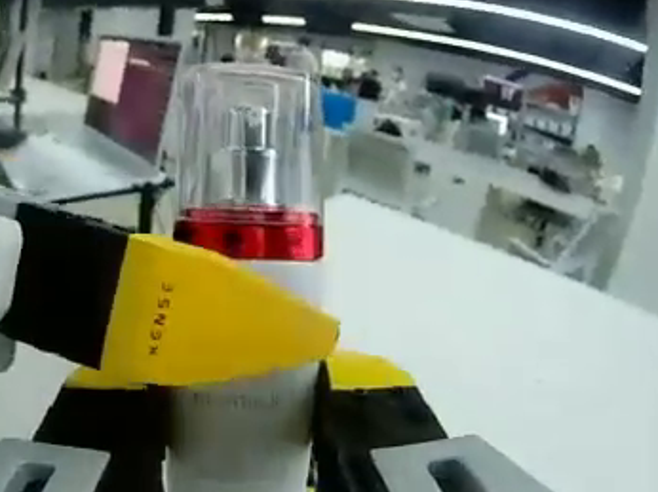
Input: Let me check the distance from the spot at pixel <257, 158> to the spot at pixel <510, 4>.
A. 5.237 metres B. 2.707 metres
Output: A
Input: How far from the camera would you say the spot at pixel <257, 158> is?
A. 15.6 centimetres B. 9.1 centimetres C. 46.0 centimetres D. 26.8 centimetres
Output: B
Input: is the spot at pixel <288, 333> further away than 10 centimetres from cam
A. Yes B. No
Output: B
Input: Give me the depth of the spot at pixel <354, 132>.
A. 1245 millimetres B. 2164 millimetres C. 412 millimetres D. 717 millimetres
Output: B
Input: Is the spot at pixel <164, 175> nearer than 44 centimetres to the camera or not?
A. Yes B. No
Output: B
